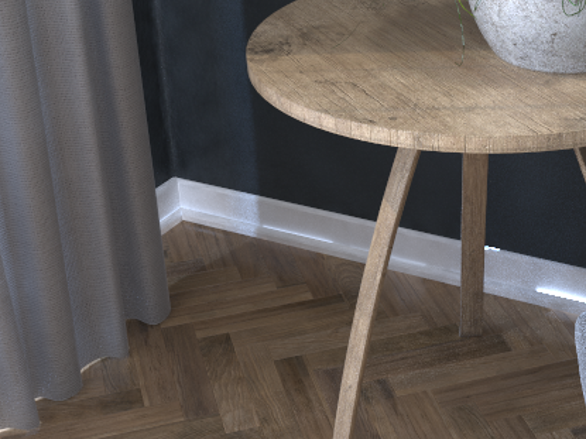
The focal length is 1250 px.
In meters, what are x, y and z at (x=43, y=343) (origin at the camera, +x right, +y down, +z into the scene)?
(-0.37, 0.18, 1.90)

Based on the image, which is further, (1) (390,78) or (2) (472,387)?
(2) (472,387)

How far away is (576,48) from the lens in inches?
52.8

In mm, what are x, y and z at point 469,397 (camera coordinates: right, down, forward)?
(264, 265, 1878)

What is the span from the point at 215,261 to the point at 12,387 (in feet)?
1.77

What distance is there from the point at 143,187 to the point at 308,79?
0.64 meters

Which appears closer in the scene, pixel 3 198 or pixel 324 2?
pixel 324 2

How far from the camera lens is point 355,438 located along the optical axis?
5.96 feet

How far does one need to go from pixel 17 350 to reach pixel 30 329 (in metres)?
0.09

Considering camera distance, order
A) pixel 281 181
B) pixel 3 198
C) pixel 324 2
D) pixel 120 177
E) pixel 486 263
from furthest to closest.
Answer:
pixel 281 181 → pixel 486 263 → pixel 120 177 → pixel 3 198 → pixel 324 2

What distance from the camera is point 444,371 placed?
6.36 ft

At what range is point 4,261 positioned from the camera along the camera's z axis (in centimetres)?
184

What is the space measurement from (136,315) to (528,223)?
2.19ft

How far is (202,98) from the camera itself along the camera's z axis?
7.57 feet

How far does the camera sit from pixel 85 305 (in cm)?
198

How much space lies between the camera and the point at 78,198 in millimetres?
1902

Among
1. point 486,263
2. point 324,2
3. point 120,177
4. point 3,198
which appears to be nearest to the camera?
point 324,2

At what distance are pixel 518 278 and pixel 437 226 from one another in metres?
0.17

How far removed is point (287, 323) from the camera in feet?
6.87

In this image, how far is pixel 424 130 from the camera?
4.16ft

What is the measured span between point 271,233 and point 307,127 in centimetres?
24

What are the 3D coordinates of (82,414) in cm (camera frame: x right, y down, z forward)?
(-31, 29, 192)

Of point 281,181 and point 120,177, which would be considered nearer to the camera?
point 120,177
